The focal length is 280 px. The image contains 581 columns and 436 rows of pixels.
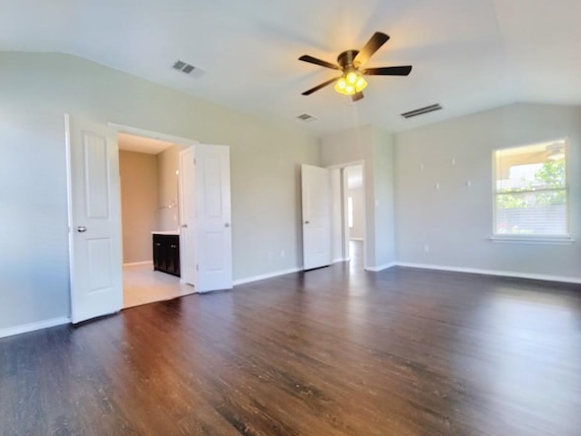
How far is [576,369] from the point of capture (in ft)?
6.22

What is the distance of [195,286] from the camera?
4445 mm

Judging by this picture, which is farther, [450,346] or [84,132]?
[84,132]

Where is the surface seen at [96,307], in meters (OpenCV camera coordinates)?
(-2.23, 1.03, 3.20)

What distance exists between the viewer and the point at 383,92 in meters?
4.26

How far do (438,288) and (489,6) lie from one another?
11.0 feet

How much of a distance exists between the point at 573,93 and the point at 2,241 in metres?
6.97

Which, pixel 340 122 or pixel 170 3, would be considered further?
pixel 340 122

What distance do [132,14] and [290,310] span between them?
3364 mm

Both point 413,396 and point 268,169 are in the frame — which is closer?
point 413,396

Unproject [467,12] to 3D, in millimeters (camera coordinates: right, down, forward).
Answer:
(1617, -1873, 2594)

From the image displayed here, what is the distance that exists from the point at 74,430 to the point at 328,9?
3.58 m

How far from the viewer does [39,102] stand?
3.03 metres

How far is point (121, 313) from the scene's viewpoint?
10.9ft

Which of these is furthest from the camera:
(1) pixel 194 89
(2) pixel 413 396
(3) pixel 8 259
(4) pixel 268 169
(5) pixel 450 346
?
(4) pixel 268 169

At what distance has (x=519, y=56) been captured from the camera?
3.19 metres

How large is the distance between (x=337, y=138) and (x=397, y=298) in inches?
151

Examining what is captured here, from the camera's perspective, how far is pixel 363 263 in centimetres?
641

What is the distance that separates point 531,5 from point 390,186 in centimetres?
396

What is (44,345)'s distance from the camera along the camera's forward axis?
2515 mm

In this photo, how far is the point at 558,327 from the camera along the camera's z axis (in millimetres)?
2593

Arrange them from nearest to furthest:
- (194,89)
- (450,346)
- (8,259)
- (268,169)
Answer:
(450,346) < (8,259) < (194,89) < (268,169)

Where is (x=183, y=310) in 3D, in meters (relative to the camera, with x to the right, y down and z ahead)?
(-1.31, 1.14, 3.40)
